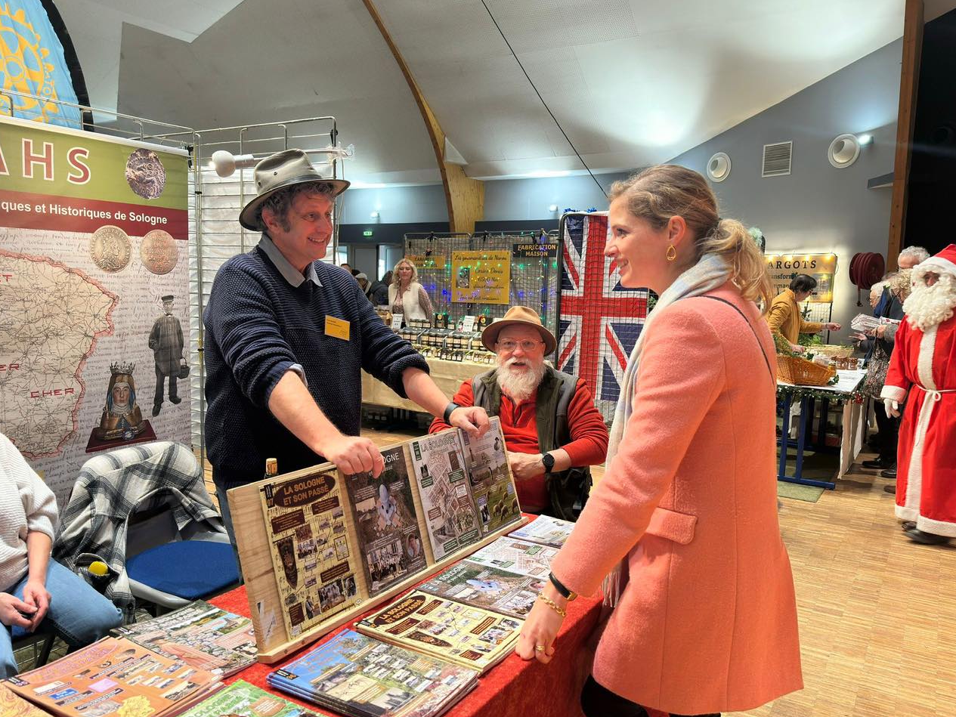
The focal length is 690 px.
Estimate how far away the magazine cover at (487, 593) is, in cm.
152.7
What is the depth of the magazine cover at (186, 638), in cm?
131.2
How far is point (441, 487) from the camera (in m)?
1.674
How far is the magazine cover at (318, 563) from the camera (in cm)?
125.7
